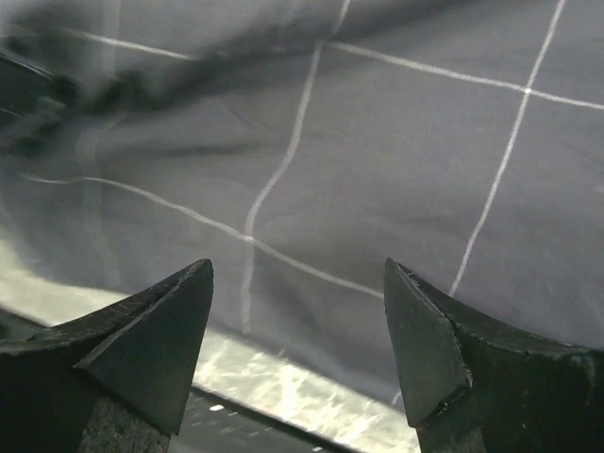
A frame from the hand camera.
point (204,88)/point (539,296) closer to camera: Point (539,296)
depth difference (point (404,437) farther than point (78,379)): 17.8 centimeters
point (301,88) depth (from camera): 25.6 centimeters
